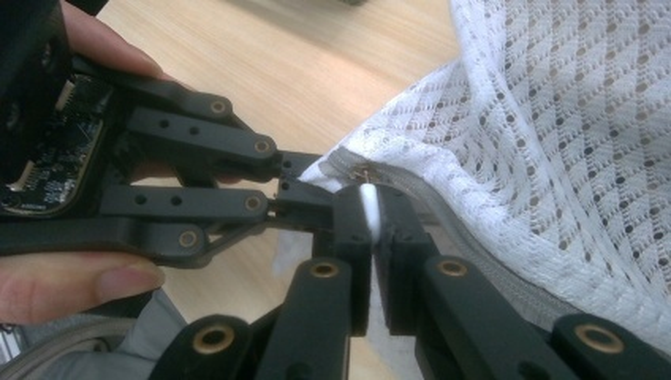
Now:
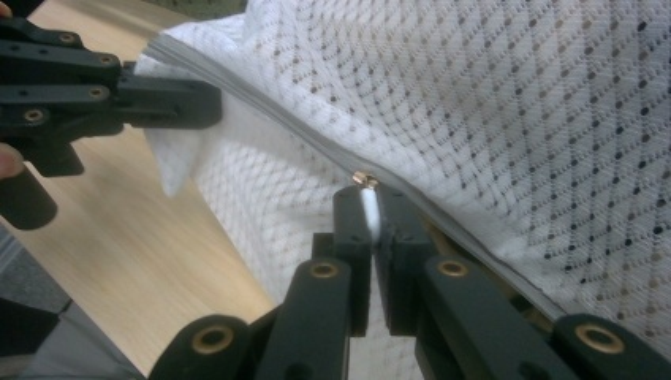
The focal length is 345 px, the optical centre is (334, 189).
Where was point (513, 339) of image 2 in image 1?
on the gripper
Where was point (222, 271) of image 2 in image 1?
hidden
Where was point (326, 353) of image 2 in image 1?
on the gripper
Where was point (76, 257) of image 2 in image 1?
hidden
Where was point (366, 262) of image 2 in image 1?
on the gripper
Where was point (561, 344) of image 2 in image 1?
on the gripper
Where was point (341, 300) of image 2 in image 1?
on the gripper
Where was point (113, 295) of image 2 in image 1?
[208, 303]
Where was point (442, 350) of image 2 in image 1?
on the gripper
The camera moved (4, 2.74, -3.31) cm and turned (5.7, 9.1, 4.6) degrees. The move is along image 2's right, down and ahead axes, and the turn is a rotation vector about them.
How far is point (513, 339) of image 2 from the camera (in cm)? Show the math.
Match in image 1: it moves with the camera, so can't triangulate
Depth by eye: about 5.0 cm
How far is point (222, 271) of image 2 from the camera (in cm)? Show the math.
Match in image 1: hidden, so can't triangulate
Depth by eye: about 20.2 cm
